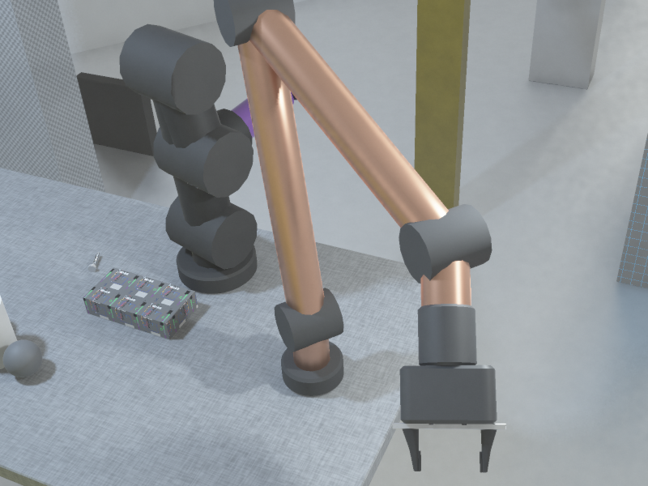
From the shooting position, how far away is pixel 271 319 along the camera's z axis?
1359 millimetres

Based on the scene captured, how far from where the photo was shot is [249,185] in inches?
120.35

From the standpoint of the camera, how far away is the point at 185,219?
1.374 m

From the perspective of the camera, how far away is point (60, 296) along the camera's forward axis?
4.700ft

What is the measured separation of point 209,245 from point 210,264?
72 millimetres

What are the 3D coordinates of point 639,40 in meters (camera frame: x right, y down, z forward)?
(1.455, -0.936, 3.863)

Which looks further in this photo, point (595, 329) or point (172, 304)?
point (595, 329)

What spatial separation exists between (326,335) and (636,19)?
11.375 ft

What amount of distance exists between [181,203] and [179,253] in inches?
5.11

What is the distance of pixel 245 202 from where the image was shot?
2.967m

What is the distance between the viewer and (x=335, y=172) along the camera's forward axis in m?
3.093

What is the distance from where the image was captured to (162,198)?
3.018m

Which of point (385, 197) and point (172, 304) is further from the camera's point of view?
point (172, 304)

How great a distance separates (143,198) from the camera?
302.4 cm

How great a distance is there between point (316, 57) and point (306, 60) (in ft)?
0.043

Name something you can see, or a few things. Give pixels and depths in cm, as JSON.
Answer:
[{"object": "ball", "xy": [23, 358], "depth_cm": 124.8}]

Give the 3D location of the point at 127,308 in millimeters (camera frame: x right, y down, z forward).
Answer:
(-315, 105, 1343)

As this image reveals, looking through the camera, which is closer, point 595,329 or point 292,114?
point 292,114
